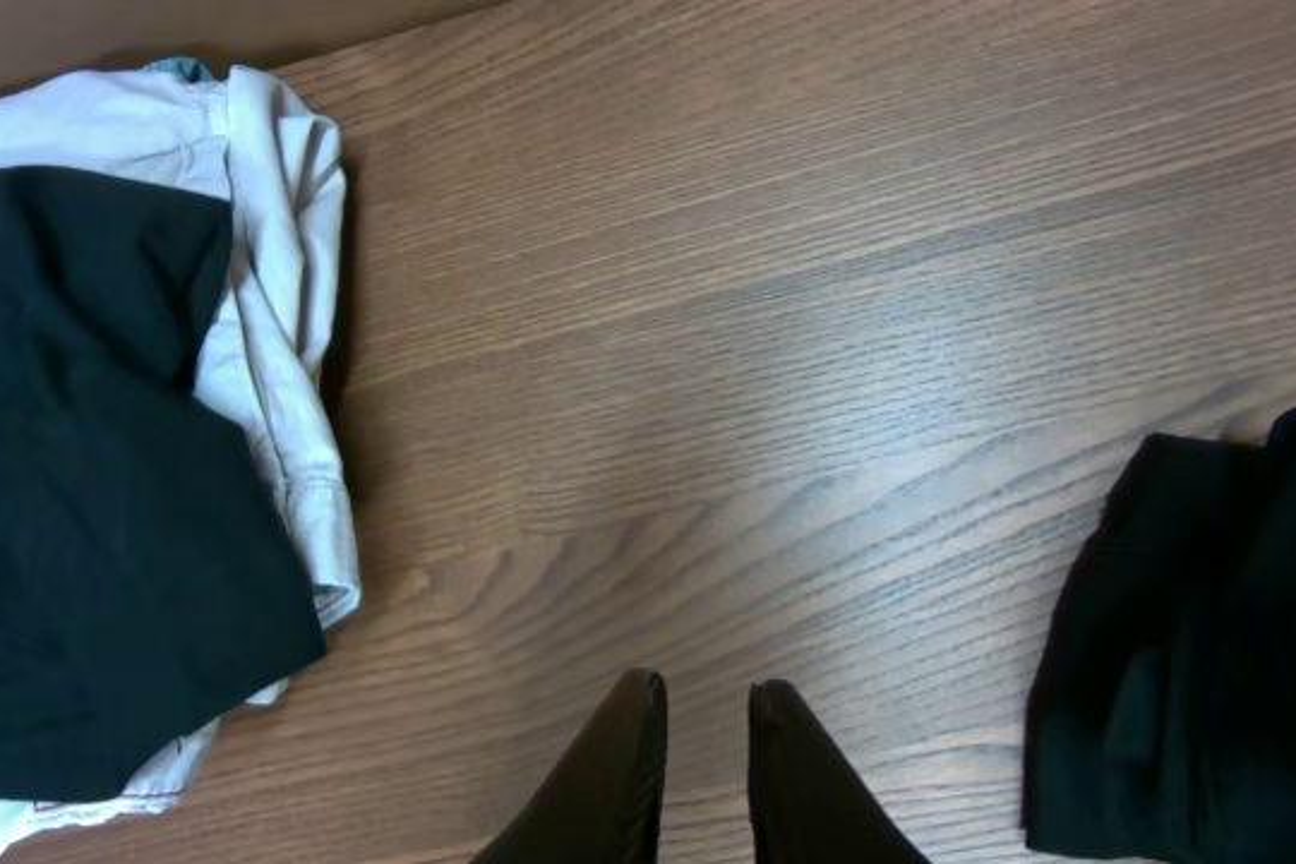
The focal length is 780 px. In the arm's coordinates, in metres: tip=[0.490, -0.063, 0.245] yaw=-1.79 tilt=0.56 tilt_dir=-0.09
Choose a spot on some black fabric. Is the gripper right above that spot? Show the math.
Black fabric: at (130, 615)
Where the gripper would land: (753, 565)
Error right in the picture ≈ -0.186 m
Error up in the picture ≈ -0.011 m
Picture right, in the arm's axes = (cos(yaw), sin(yaw)) = (cos(-1.79), sin(-1.79)) = (-0.217, -0.976)
Picture up, in the arm's axes = (-sin(yaw), cos(yaw)) = (0.976, -0.217)
Move = error right × picture right + error up × picture up = -0.186 × (-0.217, -0.976) + (-0.011) × (0.976, -0.217) = (0.030, 0.184) m
Target = tip + move = (0.490, -0.063) + (0.030, 0.184) = (0.520, 0.121) m
Length of the move = √(0.030² + 0.184²) = 0.186 m
Lined up (within 0.02 m)? 0.186 ≥ 0.02, so no
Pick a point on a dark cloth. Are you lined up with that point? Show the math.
Dark cloth: at (1251, 723)
Where the gripper would land: (753, 565)
Error right in the picture ≈ 0.197 m
Error up in the picture ≈ -0.057 m
Picture right, in the arm's axes = (cos(yaw), sin(yaw)) = (cos(-1.79), sin(-1.79)) = (-0.217, -0.976)
Picture up, in the arm's axes = (-sin(yaw), cos(yaw)) = (0.976, -0.217)
Move = error right × picture right + error up × picture up = 0.197 × (-0.217, -0.976) + (-0.057) × (0.976, -0.217) = (-0.098, -0.180) m
Target = tip + move = (0.490, -0.063) + (-0.098, -0.180) = (0.392, -0.243) m
Length of the move = √((-0.098)² + (-0.180)²) = 0.205 m
Lined up (within 0.02 m)? 0.205 ≥ 0.02, so no
